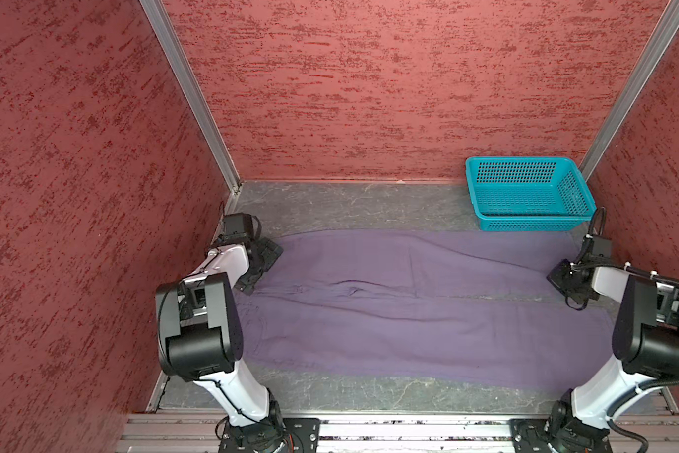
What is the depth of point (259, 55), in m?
0.92
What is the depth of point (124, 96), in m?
0.76
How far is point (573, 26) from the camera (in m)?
0.87
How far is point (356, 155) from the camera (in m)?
1.18
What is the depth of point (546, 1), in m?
0.82
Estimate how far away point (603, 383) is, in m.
0.58
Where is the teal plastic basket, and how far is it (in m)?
(518, 193), 1.208 m
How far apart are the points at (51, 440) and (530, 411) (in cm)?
89.8
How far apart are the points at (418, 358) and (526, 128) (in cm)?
74.1
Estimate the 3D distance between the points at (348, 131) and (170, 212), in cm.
53.3
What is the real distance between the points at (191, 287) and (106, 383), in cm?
39.5
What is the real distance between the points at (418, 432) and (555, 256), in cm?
62.2
